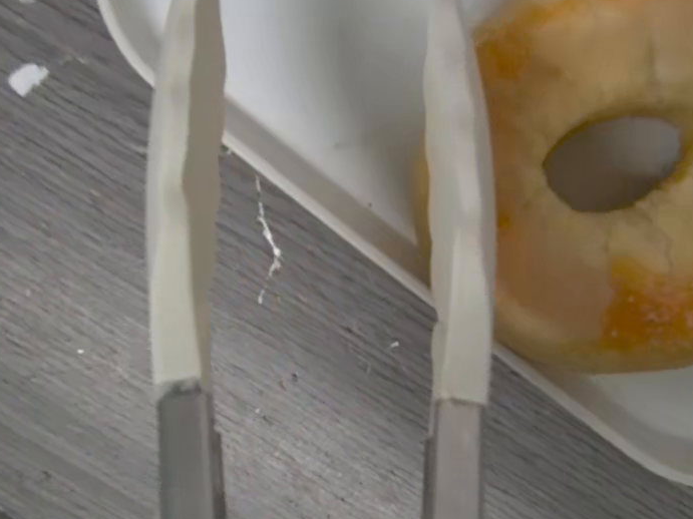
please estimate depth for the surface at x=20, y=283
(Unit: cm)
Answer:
19.8 cm
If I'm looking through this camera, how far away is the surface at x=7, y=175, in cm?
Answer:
19.6 cm
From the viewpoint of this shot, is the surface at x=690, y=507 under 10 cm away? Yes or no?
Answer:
No
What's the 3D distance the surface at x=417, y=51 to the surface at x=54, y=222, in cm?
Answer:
11.0 cm
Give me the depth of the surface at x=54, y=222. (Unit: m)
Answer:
0.195 m
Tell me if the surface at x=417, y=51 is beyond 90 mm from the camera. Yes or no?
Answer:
Yes
